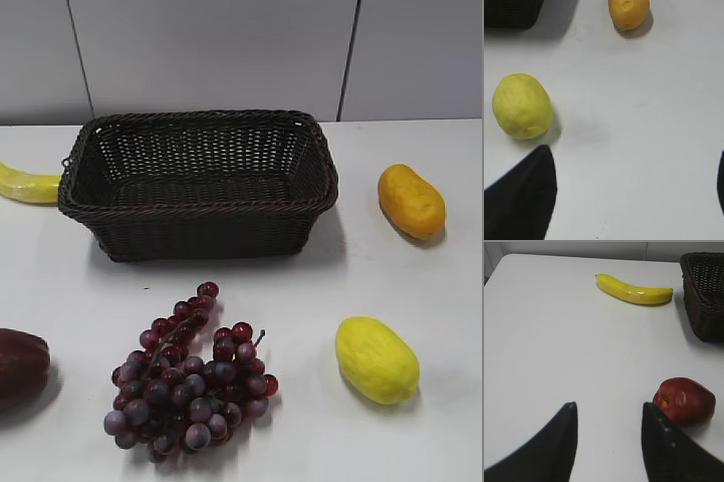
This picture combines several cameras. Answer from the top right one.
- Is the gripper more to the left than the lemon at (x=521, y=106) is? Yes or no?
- No.
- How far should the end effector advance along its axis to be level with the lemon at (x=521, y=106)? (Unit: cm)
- About 20.0 centimeters.
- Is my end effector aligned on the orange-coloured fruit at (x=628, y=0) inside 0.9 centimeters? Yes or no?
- No.
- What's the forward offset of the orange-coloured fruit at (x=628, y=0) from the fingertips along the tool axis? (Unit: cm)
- About 37.2 centimeters.
